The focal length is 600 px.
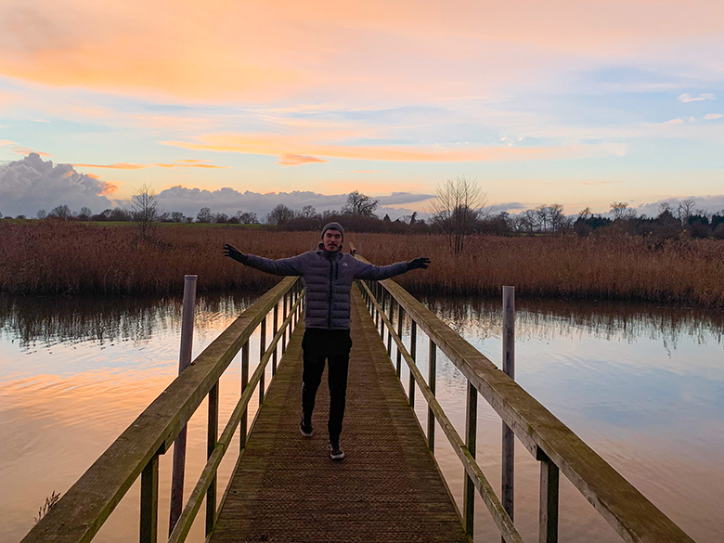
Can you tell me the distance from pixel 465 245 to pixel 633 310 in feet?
32.6

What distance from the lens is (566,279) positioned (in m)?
18.3

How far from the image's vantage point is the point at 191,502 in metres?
2.70

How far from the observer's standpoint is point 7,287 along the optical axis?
1644 centimetres

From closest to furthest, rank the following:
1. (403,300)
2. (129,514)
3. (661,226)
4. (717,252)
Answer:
1. (129,514)
2. (403,300)
3. (717,252)
4. (661,226)

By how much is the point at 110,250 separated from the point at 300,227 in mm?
36670

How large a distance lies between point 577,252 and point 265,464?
20.3 m

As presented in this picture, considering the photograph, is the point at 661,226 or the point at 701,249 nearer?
the point at 701,249

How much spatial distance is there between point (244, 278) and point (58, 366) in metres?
9.08

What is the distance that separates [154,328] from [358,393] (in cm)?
819

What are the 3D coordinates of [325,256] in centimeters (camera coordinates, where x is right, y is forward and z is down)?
(-25, 408, -10)

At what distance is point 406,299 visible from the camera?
234 inches

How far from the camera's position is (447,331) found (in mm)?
4201

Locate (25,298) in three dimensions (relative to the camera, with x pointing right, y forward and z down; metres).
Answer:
(-9.07, 15.83, 0.73)

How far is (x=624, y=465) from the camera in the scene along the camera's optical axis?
660 cm

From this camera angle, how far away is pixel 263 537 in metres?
3.17

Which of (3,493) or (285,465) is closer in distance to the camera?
(285,465)

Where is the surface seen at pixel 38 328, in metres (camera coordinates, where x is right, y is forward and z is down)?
(-6.95, 12.64, 1.22)

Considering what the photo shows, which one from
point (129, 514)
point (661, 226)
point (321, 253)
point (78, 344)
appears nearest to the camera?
point (321, 253)

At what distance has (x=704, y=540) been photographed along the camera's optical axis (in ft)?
16.4

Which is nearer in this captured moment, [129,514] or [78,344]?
[129,514]

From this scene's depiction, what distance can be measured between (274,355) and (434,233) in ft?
124

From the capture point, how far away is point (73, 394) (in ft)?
27.3
